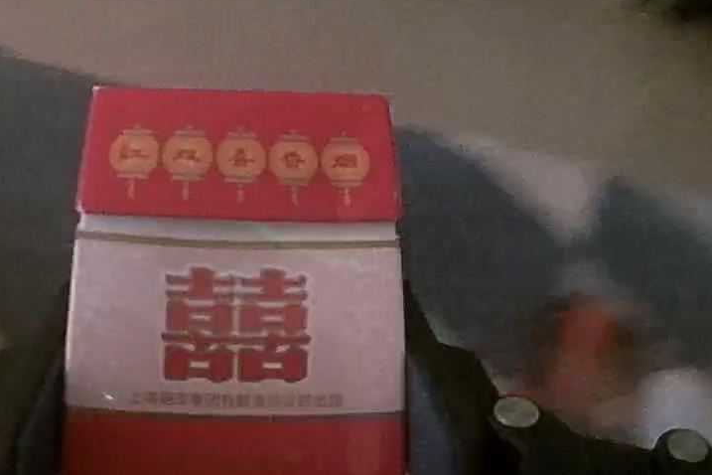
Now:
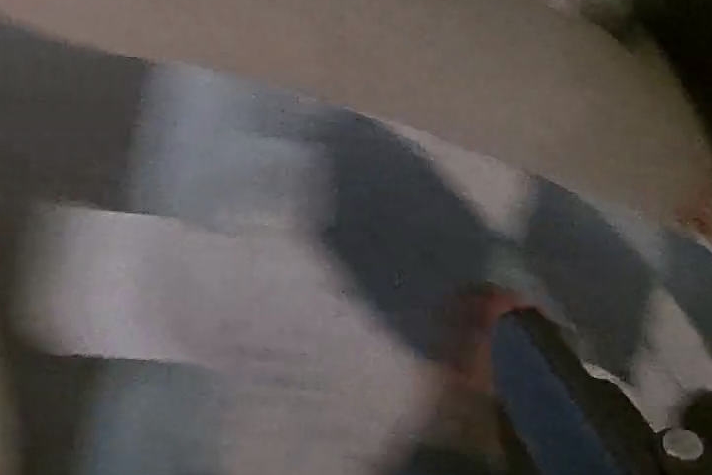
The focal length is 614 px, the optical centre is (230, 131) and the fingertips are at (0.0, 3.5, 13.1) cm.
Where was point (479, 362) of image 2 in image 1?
[560, 377]
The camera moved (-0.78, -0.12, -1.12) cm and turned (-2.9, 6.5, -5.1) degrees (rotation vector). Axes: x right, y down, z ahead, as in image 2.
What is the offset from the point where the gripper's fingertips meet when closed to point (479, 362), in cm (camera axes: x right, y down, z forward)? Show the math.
In image 1: (560, 377)
Lens distortion: too large to triangulate
Estimated depth ≈ 25.3 cm
Right of the camera ≈ 11.5 cm
Down from the camera ≈ 10.7 cm
From the fingertips = (right, down, depth) - fingertips = (11.5, 10.7, 25.3) - (0.0, 3.5, 13.1) = (11.5, 7.2, 12.2) cm
Would closing now pinch that exact spot? no
